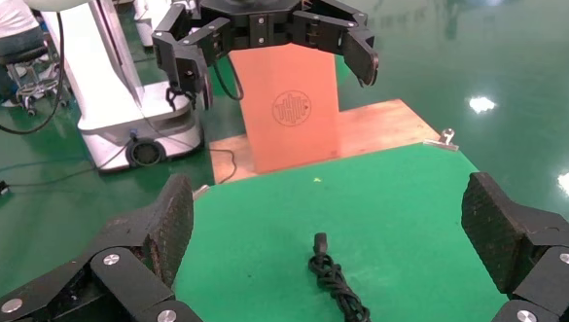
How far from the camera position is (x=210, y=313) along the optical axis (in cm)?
60.8

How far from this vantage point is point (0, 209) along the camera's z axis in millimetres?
1999

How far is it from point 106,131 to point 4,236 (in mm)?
610

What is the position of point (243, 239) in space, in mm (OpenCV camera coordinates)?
(-69, 134, 723)

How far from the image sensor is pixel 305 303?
60.8 centimetres

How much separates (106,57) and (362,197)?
1471mm

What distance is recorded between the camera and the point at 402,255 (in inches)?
26.15

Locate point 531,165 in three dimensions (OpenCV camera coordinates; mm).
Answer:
(951, 19, 1585)

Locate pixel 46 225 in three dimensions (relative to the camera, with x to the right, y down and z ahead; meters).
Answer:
(-1.041, 0.282, 1.890)

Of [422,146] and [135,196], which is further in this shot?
[135,196]

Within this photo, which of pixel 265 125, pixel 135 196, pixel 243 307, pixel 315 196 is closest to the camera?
pixel 243 307

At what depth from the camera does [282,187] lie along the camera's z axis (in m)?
0.832

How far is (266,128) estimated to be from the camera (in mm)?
1644

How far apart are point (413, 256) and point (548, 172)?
118.8cm

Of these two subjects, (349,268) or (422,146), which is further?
(422,146)

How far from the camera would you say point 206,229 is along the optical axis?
751 millimetres

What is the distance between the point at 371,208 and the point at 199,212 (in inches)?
12.36

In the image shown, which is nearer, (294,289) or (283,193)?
(294,289)

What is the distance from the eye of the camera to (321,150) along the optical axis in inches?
67.92

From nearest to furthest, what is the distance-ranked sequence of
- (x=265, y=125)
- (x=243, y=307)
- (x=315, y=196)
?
1. (x=243, y=307)
2. (x=315, y=196)
3. (x=265, y=125)

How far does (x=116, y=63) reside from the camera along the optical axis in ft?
6.313

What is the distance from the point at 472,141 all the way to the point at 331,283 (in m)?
1.346

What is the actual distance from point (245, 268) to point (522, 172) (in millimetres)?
1317
